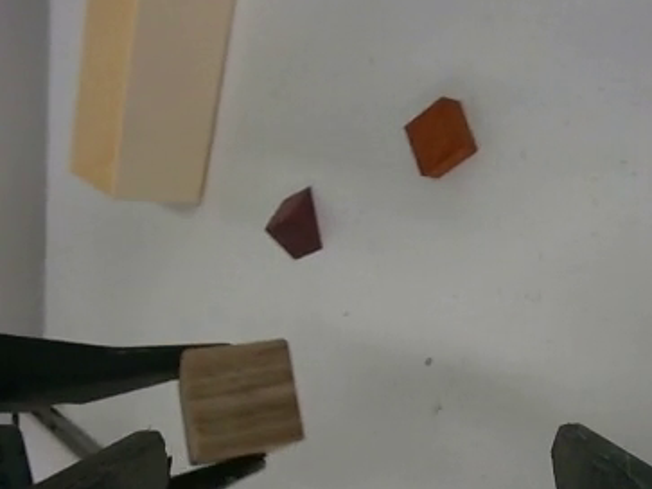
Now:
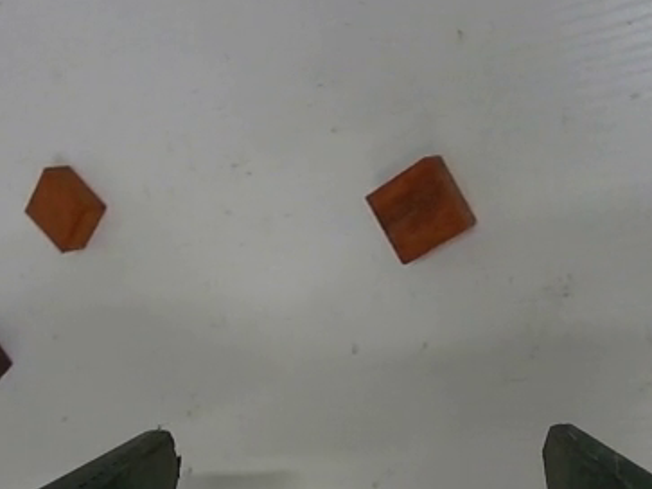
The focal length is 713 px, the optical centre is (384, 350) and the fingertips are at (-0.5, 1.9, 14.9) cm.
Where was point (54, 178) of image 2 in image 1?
[444, 109]
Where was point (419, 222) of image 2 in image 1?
out of view
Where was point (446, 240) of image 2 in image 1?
out of view
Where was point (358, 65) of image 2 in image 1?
out of view
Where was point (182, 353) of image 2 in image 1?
[483, 306]
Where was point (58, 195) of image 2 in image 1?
[441, 124]
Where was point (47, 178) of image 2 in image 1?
[438, 107]
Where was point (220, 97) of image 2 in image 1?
[640, 96]
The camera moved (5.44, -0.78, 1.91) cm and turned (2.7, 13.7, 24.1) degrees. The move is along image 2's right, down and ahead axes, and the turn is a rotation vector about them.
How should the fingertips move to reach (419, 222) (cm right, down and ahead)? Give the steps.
Match in image 1: out of view, so can't triangulate
Depth ≈ 25.9 cm
Right of the camera = (x − centre x) × depth / focal length = (419 − 384) × 25.9 / 713 = 1.3 cm
Down from the camera = (y − centre y) × depth / focal length = (222 − 350) × 25.9 / 713 = -4.6 cm
From the fingertips = (right, down, depth) − fingertips = (1.3, -4.6, 25.9) − (-0.5, 1.9, 14.9) = (1.8, -6.5, 11.0) cm
Between the fingers? no
